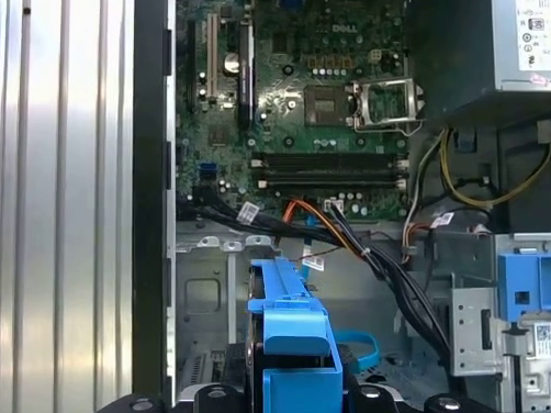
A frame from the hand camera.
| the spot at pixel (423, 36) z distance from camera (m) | 0.44 |
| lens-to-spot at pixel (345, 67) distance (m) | 0.45 |
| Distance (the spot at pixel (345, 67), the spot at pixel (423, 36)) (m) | 0.08 |
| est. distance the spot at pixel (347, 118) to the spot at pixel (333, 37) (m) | 0.09 |
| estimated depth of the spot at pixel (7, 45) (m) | 0.44 |
